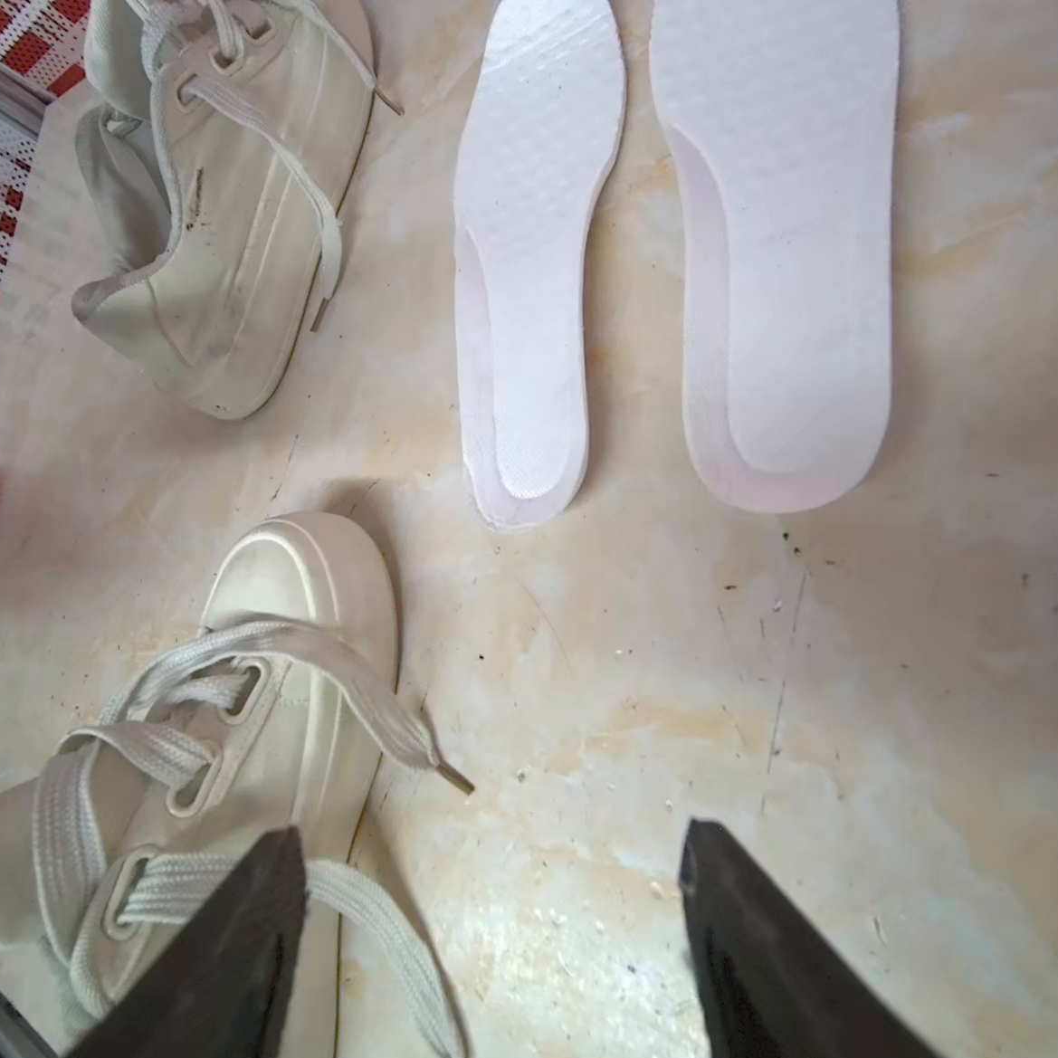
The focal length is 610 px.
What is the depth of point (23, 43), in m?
0.628
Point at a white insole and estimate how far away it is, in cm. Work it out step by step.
Pixel: (776, 77)
Endpoints: (686, 256), (889, 256)
Size in pixels = 889 - 686 = 203 px
Actual size ≈ 6.6 cm
Distance from the camera = focal length · actual size / size in pixels = 610 · 6.6 / 203 = 19.8 cm
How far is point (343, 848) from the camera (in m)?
0.256
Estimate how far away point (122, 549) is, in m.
0.406
